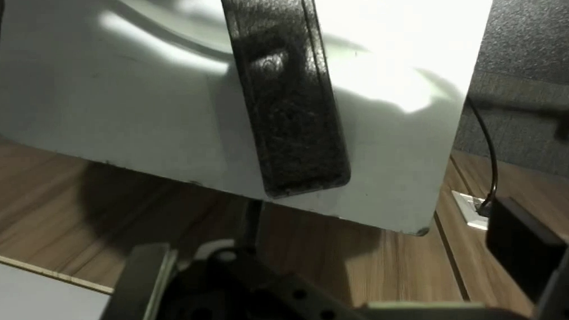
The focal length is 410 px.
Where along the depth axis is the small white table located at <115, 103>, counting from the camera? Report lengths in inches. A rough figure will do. 11 in
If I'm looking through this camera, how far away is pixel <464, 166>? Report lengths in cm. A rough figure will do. 101 cm
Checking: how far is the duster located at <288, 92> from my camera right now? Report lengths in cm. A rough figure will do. 22 cm
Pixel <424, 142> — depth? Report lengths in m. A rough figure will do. 0.24 m
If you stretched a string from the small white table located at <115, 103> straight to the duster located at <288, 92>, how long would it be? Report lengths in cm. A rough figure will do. 12 cm
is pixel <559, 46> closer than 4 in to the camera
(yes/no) no
